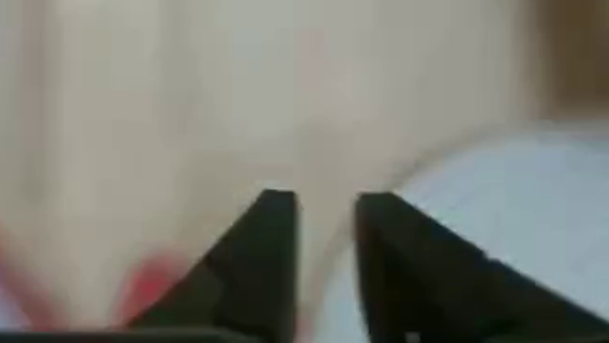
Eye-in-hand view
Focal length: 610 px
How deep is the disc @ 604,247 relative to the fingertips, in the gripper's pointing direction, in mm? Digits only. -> 103
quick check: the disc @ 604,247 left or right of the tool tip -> right
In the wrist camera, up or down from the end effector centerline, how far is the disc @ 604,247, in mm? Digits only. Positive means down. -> 79
